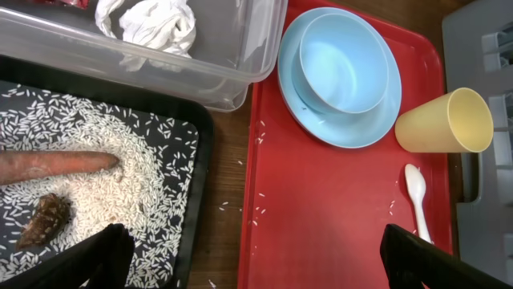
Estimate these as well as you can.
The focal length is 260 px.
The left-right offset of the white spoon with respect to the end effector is 219 mm to the right.
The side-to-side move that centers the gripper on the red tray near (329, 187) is 89 mm to the right.
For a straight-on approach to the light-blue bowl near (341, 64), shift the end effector 114 mm to the right and 16 mm up.
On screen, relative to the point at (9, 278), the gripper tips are higher.
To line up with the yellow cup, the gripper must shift right.
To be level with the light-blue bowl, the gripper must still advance 290 mm.
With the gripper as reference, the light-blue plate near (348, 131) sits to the right.
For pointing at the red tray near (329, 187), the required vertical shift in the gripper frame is down.
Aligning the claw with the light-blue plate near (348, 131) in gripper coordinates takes 118 mm to the right and 59 mm down.
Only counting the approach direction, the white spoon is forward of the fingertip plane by 227 mm.
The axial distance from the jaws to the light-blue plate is 238 mm.
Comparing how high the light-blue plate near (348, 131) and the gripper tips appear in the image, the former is higher.
